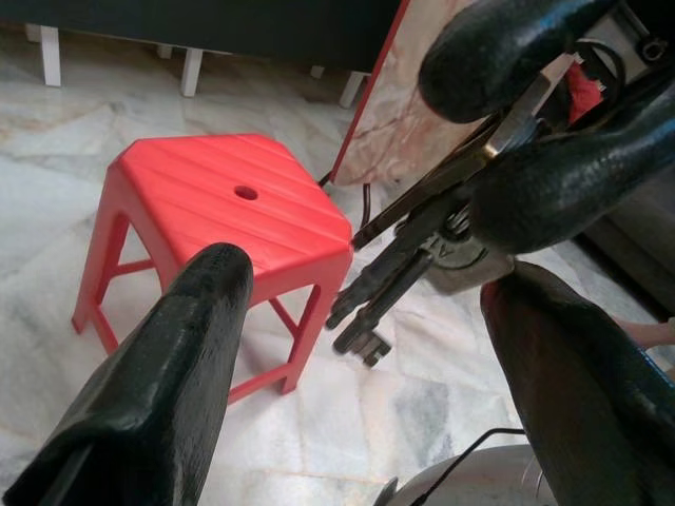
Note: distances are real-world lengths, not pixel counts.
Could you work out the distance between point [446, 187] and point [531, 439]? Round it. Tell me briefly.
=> Looks like 2 inches.
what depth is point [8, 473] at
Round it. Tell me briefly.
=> Its depth is about 25 inches.
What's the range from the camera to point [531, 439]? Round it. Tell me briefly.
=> Somewhere near 3 inches.
